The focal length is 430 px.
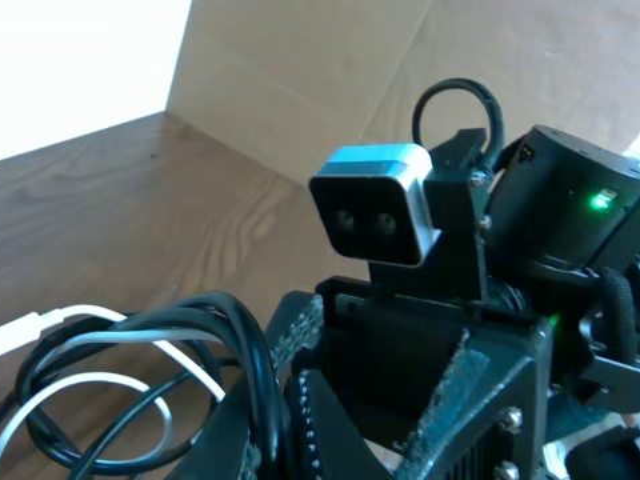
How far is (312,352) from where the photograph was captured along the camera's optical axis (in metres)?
0.177

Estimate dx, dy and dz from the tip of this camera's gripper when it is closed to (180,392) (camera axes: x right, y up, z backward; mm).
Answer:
(-125, -113, -311)

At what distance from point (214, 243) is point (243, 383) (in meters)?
0.562

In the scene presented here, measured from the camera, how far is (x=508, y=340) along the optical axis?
144 mm

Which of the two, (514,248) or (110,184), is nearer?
(514,248)

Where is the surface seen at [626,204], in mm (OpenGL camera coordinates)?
(117, 14, -176)

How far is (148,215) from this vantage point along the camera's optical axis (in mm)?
605

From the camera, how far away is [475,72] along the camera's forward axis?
2.489 ft

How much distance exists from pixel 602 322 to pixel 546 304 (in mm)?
20

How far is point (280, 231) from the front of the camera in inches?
28.94

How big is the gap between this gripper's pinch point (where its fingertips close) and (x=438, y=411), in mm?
55

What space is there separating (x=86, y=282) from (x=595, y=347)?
0.460m

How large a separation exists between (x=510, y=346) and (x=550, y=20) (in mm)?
740

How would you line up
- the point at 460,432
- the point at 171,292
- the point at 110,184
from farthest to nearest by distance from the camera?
the point at 110,184 > the point at 171,292 > the point at 460,432

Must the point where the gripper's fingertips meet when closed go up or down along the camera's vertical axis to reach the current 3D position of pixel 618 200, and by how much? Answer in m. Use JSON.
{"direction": "up", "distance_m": 0.049}

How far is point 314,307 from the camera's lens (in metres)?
0.183

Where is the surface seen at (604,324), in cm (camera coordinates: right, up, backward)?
(11.4, -3.4, -18.5)

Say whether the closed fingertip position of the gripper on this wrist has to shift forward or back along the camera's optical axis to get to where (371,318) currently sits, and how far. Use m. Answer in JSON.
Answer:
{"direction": "forward", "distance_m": 0.080}

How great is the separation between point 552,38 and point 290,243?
528 millimetres

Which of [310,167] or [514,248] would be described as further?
[310,167]

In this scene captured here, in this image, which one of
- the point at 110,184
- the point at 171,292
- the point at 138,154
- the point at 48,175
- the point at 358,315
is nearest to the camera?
the point at 358,315

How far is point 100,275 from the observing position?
18.68 inches

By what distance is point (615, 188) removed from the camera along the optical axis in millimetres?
174

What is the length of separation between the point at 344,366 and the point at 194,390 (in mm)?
281

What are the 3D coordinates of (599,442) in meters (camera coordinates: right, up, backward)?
(0.227, -0.166, -0.373)

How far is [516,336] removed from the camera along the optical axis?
14.6 centimetres

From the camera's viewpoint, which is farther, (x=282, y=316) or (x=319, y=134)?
(x=319, y=134)
